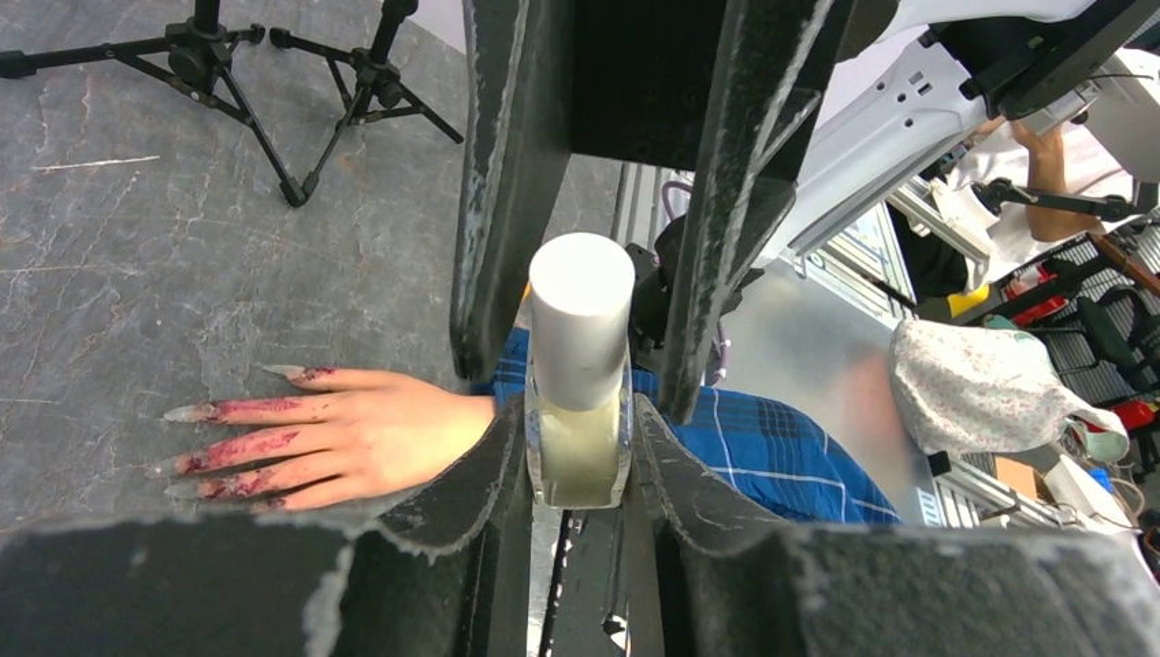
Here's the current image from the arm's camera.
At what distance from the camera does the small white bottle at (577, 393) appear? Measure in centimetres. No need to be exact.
10

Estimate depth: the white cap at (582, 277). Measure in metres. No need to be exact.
0.09

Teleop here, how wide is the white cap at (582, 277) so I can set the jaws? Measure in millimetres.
14

